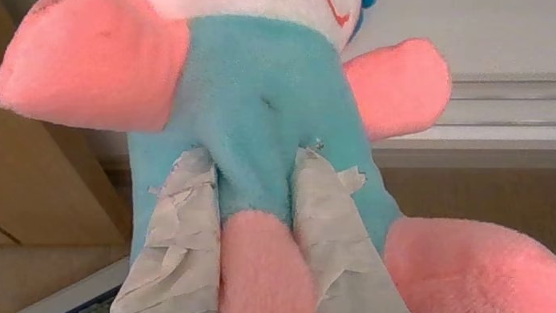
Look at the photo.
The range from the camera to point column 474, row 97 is 0.801 meters.
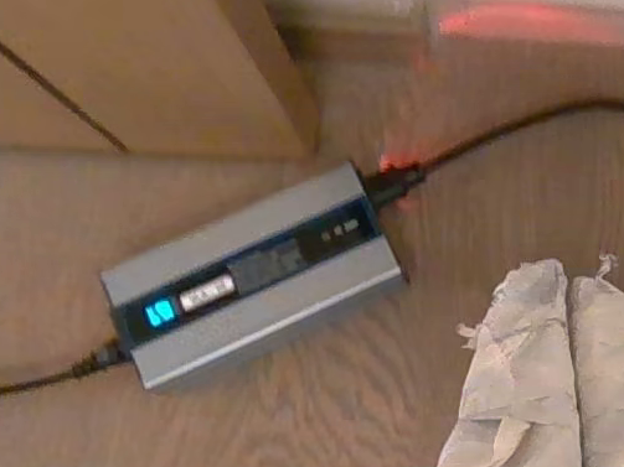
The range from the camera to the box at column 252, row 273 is 0.668 meters.
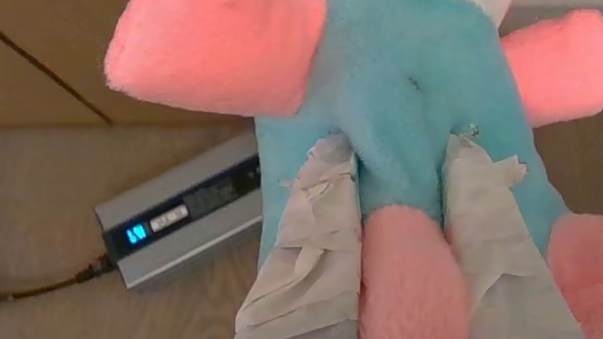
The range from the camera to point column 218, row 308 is 0.696 meters.
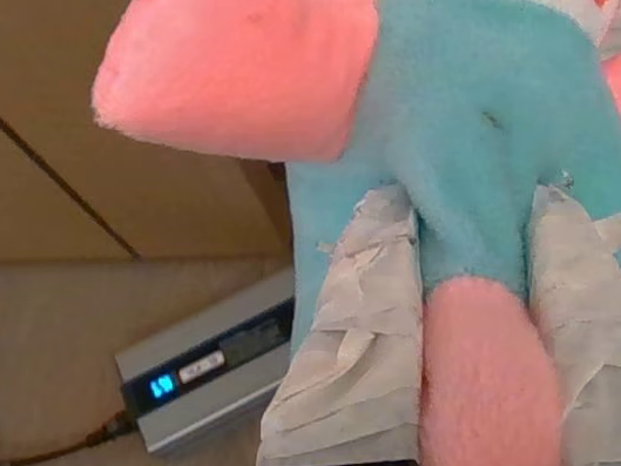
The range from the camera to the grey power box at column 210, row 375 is 0.725 meters.
